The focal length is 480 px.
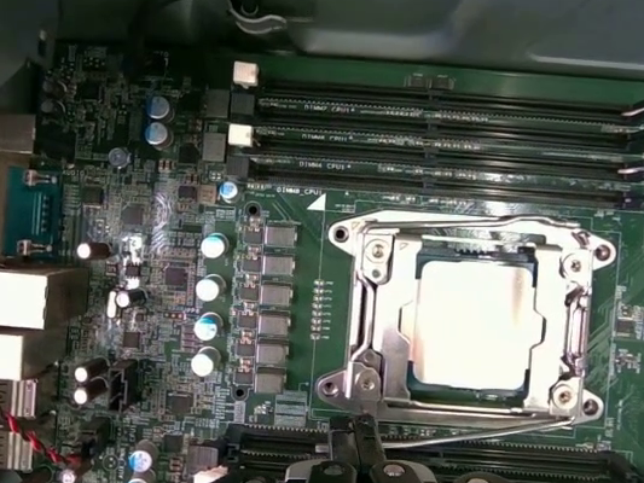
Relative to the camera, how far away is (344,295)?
0.172 metres

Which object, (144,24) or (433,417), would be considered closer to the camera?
(144,24)

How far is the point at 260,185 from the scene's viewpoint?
6.69 inches

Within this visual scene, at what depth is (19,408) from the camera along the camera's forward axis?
15.5cm

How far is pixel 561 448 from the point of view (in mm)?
176

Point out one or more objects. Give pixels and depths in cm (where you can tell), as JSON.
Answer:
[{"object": "thin wire locking lever", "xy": [466, 436]}, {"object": "cpu cover", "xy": [386, 320], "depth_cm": 16.7}]

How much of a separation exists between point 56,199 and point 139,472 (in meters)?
0.102

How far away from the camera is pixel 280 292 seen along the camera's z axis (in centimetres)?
16.5

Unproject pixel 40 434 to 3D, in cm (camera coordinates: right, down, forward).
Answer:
(-9.8, 6.7, 16.4)

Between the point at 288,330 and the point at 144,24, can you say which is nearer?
the point at 144,24

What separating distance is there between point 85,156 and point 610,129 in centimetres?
18.8

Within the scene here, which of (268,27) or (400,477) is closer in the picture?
(400,477)

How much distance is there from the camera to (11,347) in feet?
0.468

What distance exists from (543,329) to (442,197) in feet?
0.188

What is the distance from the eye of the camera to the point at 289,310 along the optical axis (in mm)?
168

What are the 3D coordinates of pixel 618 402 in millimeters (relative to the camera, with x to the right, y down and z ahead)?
(107, 58, 177)

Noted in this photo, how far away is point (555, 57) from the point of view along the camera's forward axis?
0.534 ft

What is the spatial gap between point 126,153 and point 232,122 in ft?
0.144
